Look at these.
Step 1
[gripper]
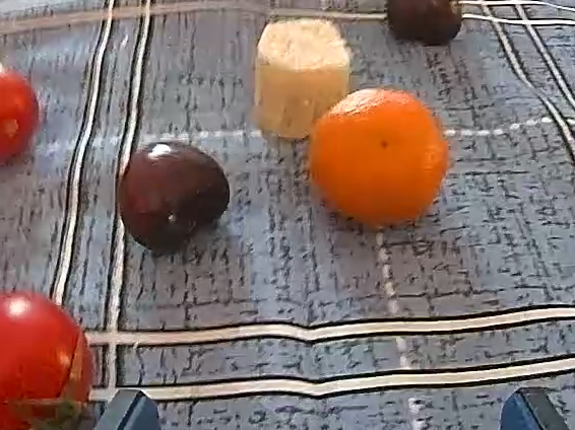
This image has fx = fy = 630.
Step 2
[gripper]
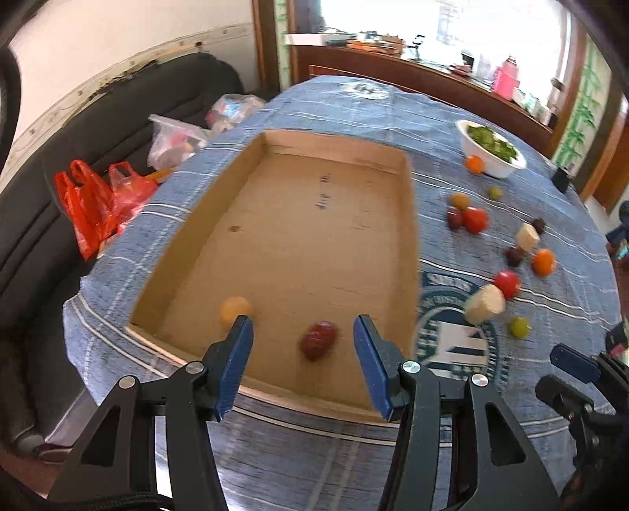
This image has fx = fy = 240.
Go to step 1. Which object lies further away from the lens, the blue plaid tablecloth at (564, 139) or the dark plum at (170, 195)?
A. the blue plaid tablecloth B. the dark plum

A

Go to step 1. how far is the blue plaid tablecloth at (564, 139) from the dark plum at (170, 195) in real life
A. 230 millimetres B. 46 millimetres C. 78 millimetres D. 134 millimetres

D

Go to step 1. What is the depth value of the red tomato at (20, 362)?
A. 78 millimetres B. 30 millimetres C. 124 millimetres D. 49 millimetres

C

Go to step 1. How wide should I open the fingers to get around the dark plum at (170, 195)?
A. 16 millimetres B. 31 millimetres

B

